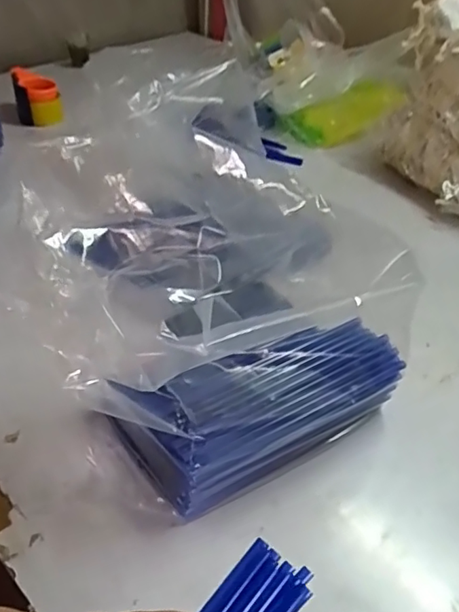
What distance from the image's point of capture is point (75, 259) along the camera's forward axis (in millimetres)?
490

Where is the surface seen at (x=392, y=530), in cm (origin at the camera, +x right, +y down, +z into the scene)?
(14.3, 20.2, 44.7)

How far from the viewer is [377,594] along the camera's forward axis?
40.4 cm

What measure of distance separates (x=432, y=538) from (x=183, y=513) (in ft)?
0.725

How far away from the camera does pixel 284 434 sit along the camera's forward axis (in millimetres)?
466

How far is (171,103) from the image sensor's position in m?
0.892

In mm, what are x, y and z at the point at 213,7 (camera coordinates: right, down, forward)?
(-54, -925, 1913)

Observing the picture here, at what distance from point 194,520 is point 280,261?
0.372 m

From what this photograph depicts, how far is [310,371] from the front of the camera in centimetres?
49.5

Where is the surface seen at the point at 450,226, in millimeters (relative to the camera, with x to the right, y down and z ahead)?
(350, -113, 888)

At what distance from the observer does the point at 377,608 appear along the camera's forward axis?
0.396m

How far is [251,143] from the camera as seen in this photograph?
1.158m

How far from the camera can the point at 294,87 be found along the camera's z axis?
112.4 cm

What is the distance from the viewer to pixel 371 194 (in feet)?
3.263

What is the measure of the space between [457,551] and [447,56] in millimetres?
753

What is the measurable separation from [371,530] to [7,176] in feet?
2.723

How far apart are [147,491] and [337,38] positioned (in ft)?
3.595

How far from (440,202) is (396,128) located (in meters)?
0.227
